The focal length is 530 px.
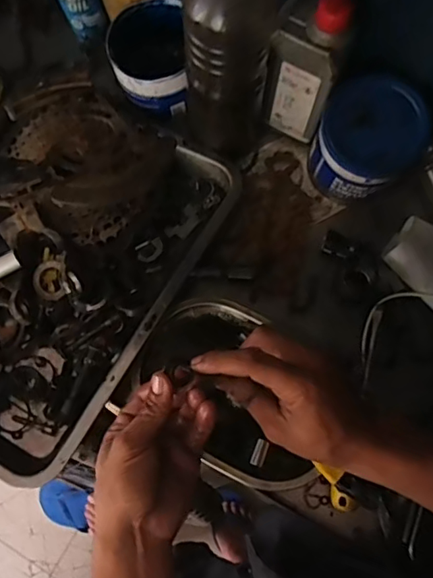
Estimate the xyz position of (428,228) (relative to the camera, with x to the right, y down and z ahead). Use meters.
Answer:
(0.225, -0.063, 0.580)

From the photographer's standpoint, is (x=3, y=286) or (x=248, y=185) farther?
(x=248, y=185)

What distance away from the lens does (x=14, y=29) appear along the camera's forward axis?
2.207ft

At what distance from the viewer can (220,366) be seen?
0.390 m

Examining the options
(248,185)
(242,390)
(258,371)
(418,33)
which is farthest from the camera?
(248,185)

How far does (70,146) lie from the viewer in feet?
1.838

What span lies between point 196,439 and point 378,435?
142mm

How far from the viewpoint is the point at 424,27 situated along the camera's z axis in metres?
0.500

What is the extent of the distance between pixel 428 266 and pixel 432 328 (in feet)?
0.230

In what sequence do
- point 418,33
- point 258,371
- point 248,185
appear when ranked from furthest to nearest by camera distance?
point 248,185 → point 418,33 → point 258,371

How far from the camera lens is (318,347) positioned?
1.859ft

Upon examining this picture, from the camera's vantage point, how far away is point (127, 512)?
0.372 metres

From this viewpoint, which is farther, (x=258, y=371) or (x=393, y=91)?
(x=393, y=91)

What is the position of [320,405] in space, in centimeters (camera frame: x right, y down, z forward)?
(7.8, 8.7, 39.2)

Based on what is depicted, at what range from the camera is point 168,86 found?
564 mm

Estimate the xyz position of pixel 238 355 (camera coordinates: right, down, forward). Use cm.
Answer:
(1.6, 4.9, 38.5)

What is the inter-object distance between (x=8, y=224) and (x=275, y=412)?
1.123ft

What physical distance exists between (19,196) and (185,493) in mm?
318

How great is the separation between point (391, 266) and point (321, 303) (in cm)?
8.3

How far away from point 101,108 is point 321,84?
9.31 inches

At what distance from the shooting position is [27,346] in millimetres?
549

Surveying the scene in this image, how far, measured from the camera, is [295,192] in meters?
0.622

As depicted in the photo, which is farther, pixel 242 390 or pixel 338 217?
pixel 338 217
